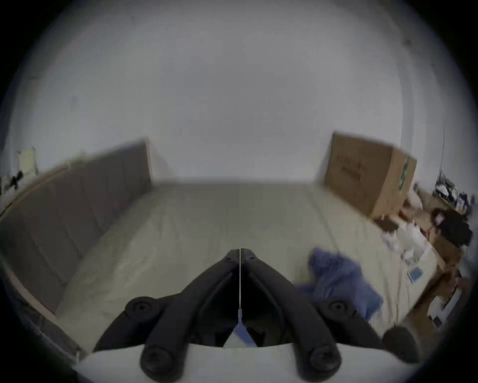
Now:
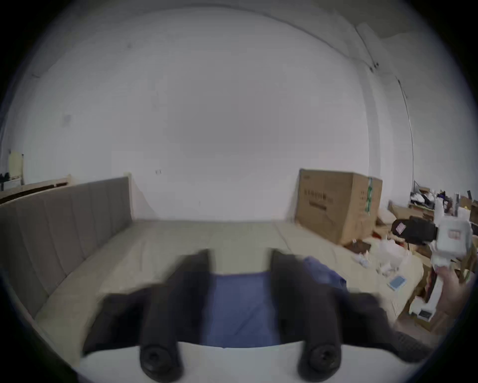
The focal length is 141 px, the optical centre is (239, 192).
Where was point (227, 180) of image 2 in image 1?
[254, 137]
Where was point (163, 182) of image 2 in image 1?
[183, 143]
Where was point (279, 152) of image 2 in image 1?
[312, 110]
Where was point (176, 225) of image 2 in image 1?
[198, 188]
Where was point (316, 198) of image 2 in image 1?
[350, 164]
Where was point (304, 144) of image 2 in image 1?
[338, 104]
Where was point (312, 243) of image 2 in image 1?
[344, 214]
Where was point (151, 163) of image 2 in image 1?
[168, 123]
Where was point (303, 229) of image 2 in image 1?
[333, 197]
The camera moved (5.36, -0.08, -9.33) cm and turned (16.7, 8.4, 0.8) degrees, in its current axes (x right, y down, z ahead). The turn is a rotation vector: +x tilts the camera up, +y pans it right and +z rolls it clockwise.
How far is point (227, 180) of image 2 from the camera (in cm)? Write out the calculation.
In image 1: (254, 137)
Lens distortion: small
Without the rotation = (254, 137) rotated by (-16.7, -8.4, -0.8) degrees = (232, 181)
Shift in x = 232 - 227 = 5 px, too small to triangulate
Depth by eye ≈ 116.2 cm
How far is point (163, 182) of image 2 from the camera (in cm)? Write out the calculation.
In image 1: (183, 143)
Lens distortion: too large to triangulate
Depth by eye ≈ 104.5 cm
